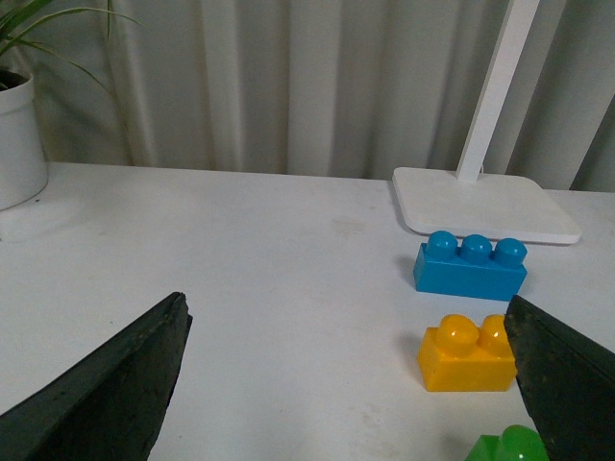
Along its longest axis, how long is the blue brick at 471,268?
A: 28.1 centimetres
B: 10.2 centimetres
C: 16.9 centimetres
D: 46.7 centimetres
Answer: B
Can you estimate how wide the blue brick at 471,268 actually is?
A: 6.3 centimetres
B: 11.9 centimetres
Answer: A
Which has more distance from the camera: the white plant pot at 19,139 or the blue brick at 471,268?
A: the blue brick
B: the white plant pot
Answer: B
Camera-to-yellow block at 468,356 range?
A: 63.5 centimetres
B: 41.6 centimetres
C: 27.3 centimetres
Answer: C
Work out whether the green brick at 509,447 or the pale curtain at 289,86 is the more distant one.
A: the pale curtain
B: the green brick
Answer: A
